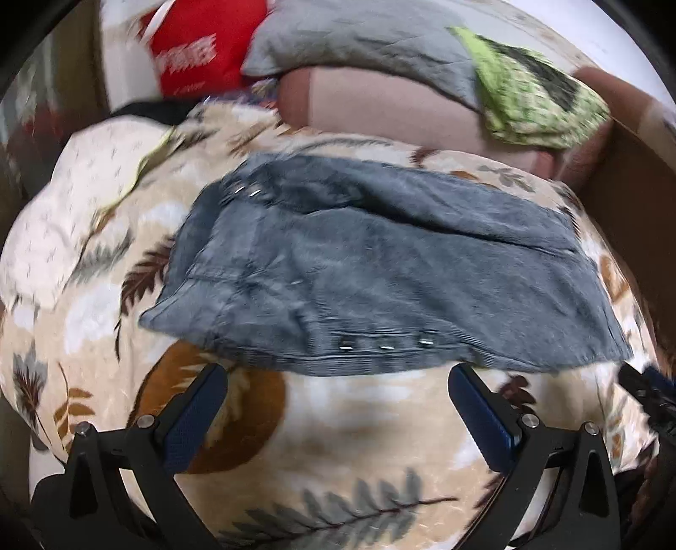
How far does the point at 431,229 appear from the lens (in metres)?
0.276

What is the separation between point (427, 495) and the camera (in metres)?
0.136

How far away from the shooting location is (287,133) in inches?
19.11

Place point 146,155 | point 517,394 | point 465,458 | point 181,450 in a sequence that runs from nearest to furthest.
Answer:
point 181,450 → point 465,458 → point 517,394 → point 146,155

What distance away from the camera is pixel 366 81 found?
0.459m

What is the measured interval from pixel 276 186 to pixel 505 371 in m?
0.306

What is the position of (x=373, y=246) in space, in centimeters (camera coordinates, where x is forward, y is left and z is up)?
(24.9, -3.5, 4.4)

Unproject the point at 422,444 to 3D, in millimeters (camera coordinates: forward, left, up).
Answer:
(160, -63, -112)

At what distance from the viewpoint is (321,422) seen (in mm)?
165

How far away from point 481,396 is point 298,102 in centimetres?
66.9

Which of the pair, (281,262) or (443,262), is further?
(443,262)

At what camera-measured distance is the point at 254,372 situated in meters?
0.182

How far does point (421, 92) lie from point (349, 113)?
0.188 m

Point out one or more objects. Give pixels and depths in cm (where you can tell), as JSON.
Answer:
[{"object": "white blanket", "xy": [76, 212]}, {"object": "grey quilted pillow", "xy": [359, 42]}, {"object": "red bag", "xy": [199, 47]}, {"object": "pink cushion", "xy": [402, 106], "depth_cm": 48.6}, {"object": "leaf-print blanket", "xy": [338, 423], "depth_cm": 16.6}, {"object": "green patterned cloth", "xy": [532, 93]}]

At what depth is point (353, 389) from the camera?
0.182m

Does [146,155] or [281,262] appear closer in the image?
[281,262]

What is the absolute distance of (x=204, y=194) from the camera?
0.288m

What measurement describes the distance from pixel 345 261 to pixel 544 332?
23.6 cm
